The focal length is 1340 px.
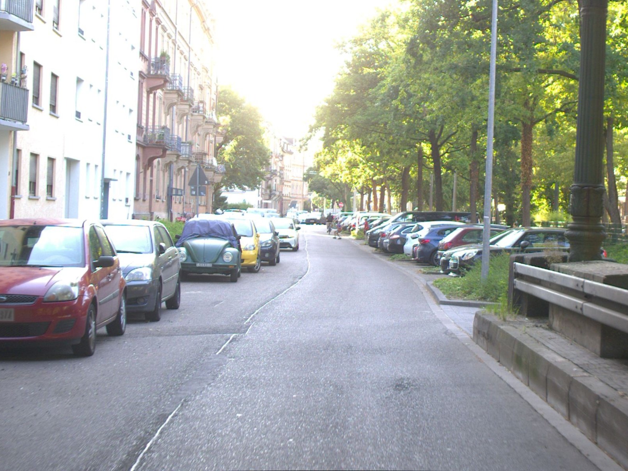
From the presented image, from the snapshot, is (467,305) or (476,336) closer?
(476,336)

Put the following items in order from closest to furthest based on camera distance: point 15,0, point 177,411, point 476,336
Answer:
1. point 177,411
2. point 476,336
3. point 15,0

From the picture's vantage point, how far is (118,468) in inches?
319

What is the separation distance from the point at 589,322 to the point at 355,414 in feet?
9.01

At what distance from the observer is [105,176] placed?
5263 cm

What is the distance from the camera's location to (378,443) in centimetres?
911

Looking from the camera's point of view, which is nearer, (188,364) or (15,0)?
(188,364)

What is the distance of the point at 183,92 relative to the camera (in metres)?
79.6

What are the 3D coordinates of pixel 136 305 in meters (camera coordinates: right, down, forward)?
(-2.26, 0.89, 17.15)

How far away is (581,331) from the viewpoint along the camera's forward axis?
1257 cm

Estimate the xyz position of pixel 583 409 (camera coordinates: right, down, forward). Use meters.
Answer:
(1.93, 1.23, 9.59)

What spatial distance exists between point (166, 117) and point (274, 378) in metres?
63.0

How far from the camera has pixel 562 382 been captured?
10673 millimetres

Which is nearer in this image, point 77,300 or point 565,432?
point 565,432

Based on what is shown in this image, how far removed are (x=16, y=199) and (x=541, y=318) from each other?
79.2ft

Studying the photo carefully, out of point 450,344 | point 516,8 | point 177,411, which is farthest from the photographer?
point 516,8

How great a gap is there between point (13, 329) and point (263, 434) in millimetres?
4988

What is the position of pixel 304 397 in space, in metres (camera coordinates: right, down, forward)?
(-0.08, 1.36, 11.38)

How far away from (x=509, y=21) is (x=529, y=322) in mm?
13781

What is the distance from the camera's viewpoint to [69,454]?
863 cm

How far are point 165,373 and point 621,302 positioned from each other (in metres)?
4.94

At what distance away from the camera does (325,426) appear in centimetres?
995

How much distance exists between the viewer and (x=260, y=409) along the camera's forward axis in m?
10.7
